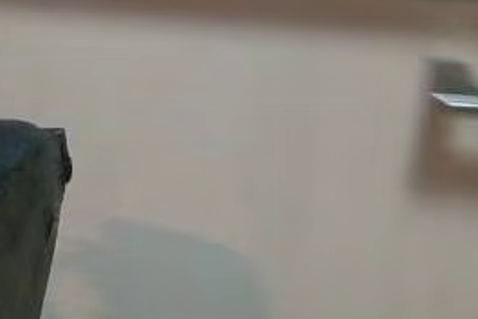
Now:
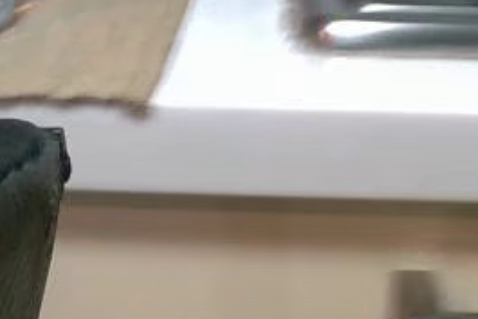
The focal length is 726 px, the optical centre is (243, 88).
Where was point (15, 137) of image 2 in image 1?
on the gripper
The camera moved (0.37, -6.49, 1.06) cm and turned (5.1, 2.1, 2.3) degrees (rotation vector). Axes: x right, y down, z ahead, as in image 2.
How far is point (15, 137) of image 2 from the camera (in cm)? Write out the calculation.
In image 1: it moves with the camera, so can't triangulate
Depth ≈ 8.8 cm
